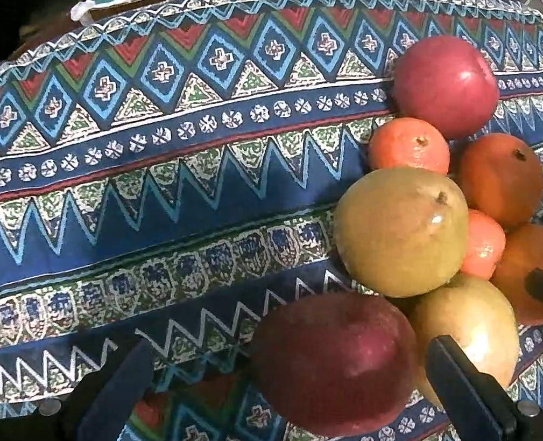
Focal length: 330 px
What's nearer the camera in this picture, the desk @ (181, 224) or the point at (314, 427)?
point at (314, 427)
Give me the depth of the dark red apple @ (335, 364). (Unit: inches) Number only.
4.3
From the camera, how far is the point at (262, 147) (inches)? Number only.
7.4
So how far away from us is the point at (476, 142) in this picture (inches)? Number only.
7.0
